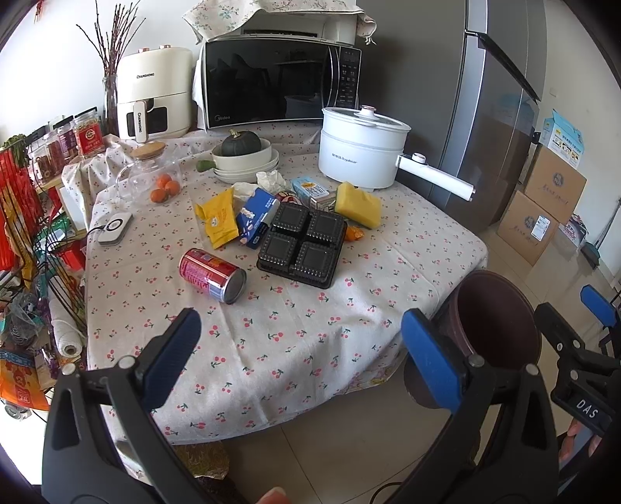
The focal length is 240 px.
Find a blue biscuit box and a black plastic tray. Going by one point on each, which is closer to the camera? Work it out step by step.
Blue biscuit box: pixel (255, 217), depth ≈ 37.8 cm
Black plastic tray: pixel (300, 249), depth ≈ 33.2 cm
Depths: 33.2 < 37.8
Answer: black plastic tray
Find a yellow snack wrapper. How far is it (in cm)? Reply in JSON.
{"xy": [216, 212], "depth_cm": 42.4}
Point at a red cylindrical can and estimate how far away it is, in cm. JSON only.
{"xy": [214, 275], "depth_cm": 28.1}
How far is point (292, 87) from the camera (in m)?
0.553
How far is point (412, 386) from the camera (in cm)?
45.9
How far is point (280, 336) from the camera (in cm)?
27.5
